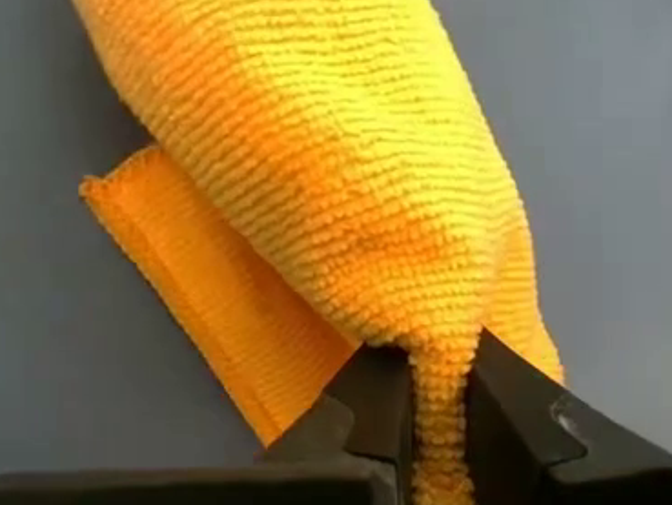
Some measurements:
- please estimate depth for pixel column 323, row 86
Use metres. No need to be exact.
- 0.09 metres
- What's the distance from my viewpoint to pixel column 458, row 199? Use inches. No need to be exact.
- 4 inches
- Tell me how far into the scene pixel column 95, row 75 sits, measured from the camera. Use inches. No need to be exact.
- 6 inches
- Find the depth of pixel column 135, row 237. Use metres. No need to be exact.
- 0.14 metres
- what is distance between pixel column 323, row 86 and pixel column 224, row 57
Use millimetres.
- 16 millimetres
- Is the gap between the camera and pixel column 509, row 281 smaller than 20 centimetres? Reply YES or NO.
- YES
